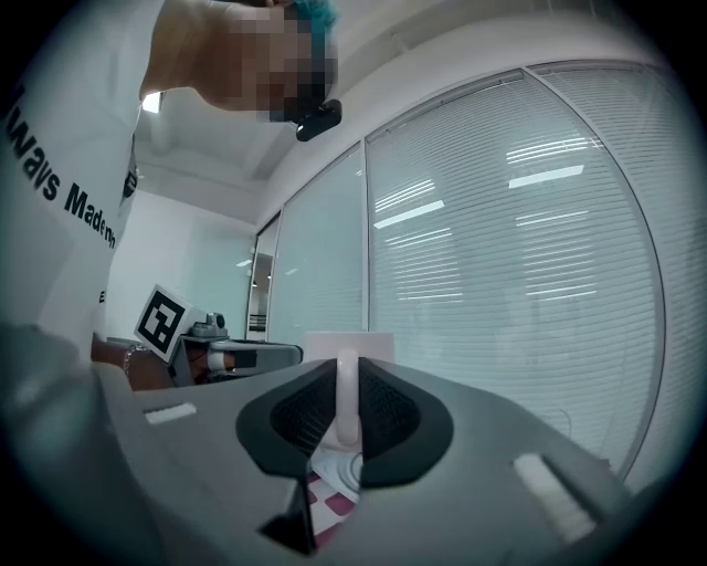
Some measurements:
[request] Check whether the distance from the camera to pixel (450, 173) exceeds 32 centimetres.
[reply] yes
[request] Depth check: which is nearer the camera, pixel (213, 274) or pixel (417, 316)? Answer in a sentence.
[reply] Weighing pixel (213, 274) against pixel (417, 316) for camera distance, the nearer is pixel (417, 316).
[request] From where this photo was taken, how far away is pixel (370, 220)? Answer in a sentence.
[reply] The camera sees pixel (370, 220) at a depth of 94.4 centimetres.
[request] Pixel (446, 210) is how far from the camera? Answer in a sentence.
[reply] In this image, the depth of pixel (446, 210) is roughly 64.9 centimetres.
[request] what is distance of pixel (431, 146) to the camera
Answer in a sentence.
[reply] The distance from the camera to pixel (431, 146) is 72.2 centimetres.
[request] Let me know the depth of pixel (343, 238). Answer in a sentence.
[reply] Pixel (343, 238) appears at a camera distance of 107.6 centimetres.
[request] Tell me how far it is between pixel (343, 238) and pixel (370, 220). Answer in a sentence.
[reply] Taking depth into account, pixel (343, 238) and pixel (370, 220) are 22.8 centimetres apart.
